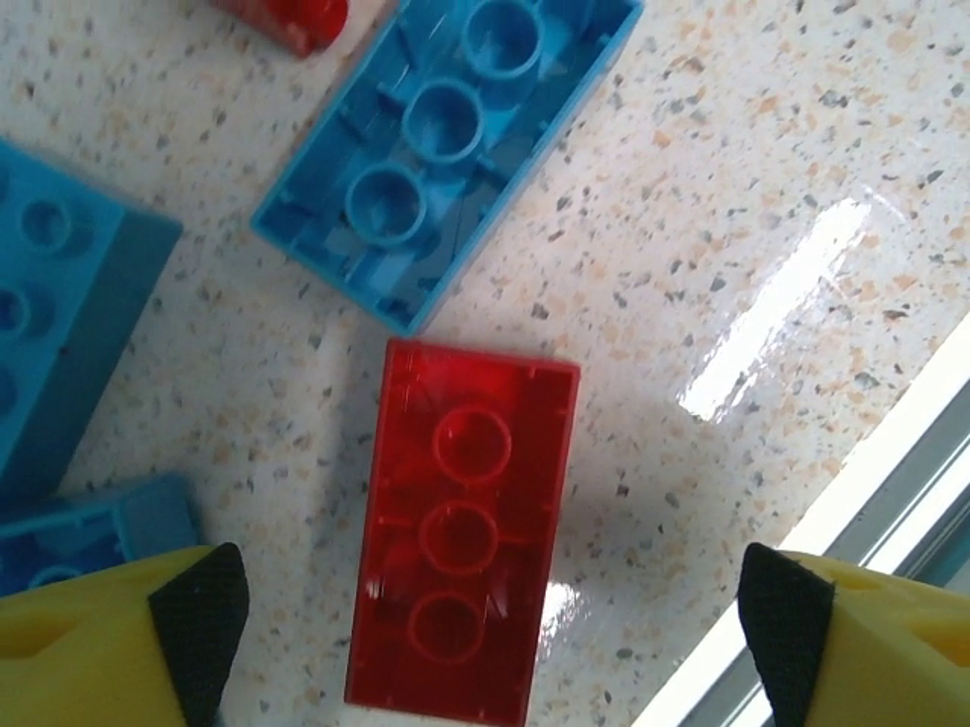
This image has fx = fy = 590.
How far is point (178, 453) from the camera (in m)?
0.121
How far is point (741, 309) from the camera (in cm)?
11.6
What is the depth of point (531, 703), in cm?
12.4
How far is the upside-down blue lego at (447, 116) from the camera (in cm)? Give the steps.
Real size ≈ 3.3 cm
Endpoints: (364, 57), (528, 174)
Size in the image = √((528 - 364)² + (174 - 57)²) = 201 px
Depth = focal length × real size / size in the image = 590 × 3.3 / 201 = 9.7 cm
